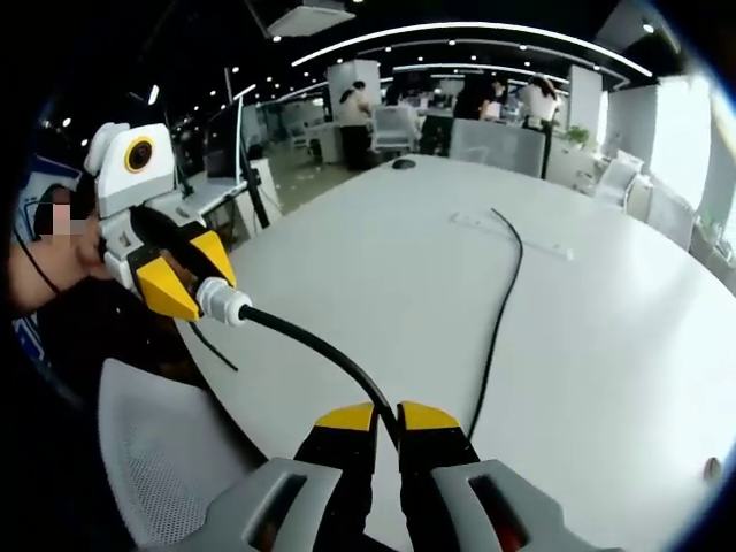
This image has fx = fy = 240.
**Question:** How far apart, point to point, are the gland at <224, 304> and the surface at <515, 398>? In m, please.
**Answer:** 0.307 m.

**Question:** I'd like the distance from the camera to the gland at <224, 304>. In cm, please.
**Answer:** 10.5 cm.

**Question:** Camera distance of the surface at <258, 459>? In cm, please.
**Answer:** 22.2 cm.

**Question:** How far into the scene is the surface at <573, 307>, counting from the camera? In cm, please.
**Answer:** 32.4 cm.

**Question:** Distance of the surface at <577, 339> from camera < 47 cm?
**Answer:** Yes.

